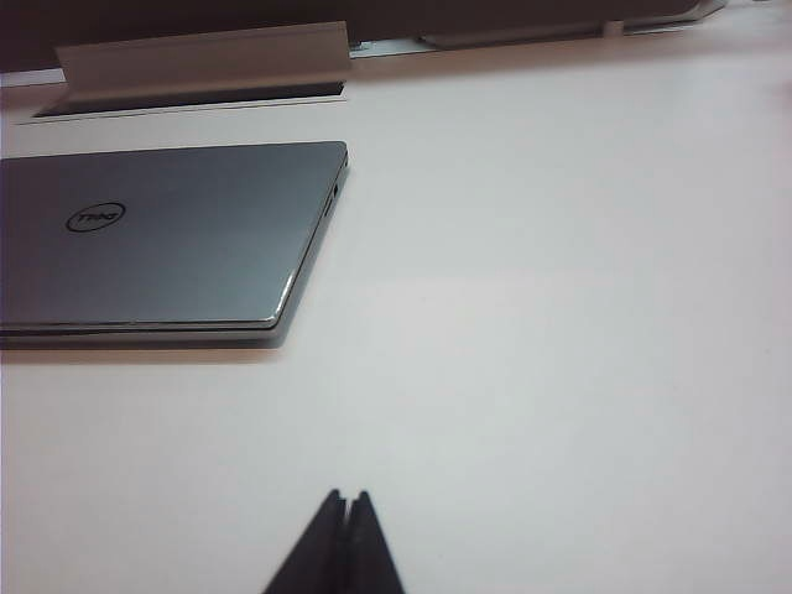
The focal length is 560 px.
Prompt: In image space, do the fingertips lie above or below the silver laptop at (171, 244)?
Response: Below

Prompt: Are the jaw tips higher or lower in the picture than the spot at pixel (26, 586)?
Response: Higher

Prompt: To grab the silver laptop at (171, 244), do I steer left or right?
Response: Left

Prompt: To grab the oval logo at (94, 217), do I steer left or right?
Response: Left

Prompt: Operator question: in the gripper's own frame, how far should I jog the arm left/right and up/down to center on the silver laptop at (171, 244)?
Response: Left: 144 millimeters; down: 79 millimeters

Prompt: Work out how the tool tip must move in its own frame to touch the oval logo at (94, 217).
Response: Left: 215 millimeters; down: 80 millimeters; forward: 302 millimeters

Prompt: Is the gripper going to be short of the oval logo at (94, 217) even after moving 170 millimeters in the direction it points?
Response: Yep

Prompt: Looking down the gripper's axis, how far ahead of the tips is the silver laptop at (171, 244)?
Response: Approx. 258 millimeters

